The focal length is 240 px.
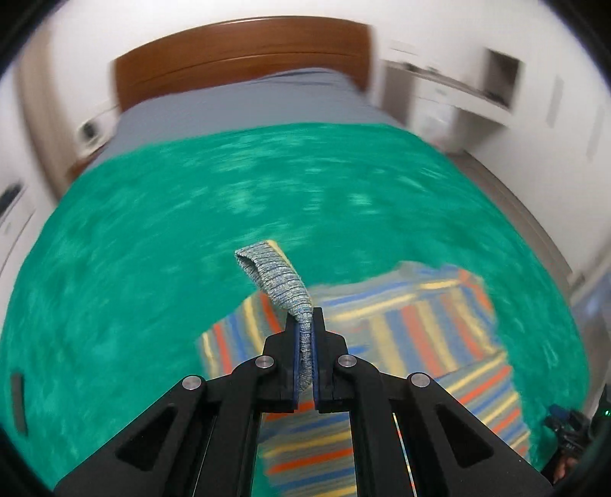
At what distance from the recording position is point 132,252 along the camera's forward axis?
1.231 ft

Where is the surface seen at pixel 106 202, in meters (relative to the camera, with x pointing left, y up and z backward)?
(0.579, 0.148, -0.497)

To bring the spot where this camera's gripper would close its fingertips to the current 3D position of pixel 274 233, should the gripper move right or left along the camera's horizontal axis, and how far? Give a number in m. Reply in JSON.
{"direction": "left", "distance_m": 0.051}

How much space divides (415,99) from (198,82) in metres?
1.397

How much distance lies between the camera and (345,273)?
35.8 cm

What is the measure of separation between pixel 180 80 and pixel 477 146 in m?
2.670

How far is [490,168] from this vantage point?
1.650 meters

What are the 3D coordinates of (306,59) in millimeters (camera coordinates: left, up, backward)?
(-22, 1254, -1133)

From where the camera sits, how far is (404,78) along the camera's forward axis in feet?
3.792

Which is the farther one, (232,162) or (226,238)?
(232,162)

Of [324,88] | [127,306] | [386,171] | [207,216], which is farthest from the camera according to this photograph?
[324,88]

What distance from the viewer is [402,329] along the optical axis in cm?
29.0

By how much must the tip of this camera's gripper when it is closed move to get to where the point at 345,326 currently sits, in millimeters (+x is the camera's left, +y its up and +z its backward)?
(-57, -63, -168)

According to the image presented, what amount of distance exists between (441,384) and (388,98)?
1.847 m

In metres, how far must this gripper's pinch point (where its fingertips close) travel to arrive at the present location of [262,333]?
0.181

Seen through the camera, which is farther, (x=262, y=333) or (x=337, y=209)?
(x=337, y=209)

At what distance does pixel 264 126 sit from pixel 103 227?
67.2cm

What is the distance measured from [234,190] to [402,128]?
859mm

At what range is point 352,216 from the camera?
446 millimetres

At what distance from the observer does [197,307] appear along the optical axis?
0.312m

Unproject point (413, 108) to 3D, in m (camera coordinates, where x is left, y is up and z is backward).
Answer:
(-0.723, 0.947, -1.203)

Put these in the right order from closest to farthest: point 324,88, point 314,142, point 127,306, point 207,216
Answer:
point 127,306
point 207,216
point 314,142
point 324,88

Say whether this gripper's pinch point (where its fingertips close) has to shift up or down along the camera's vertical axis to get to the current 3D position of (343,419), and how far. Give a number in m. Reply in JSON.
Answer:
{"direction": "down", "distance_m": 0.152}

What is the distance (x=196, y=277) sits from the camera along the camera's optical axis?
0.345 meters

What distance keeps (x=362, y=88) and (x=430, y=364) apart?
67.03 inches

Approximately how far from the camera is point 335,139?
698 mm

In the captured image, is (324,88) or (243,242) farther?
(324,88)
